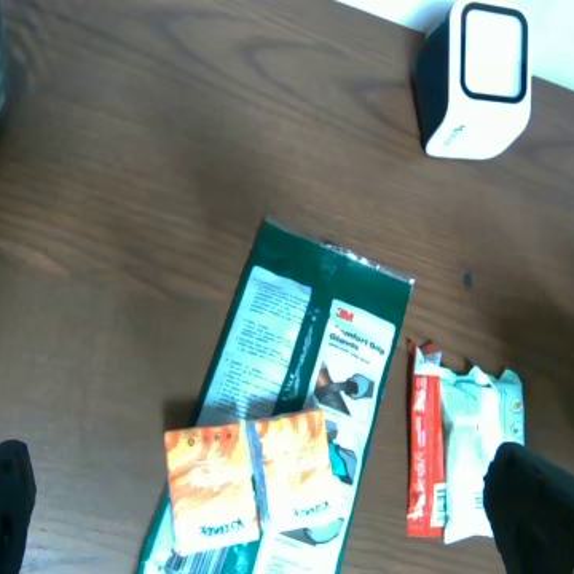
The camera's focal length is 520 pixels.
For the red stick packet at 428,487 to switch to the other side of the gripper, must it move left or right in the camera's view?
left
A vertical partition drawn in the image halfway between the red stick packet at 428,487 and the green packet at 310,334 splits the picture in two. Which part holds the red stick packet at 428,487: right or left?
right
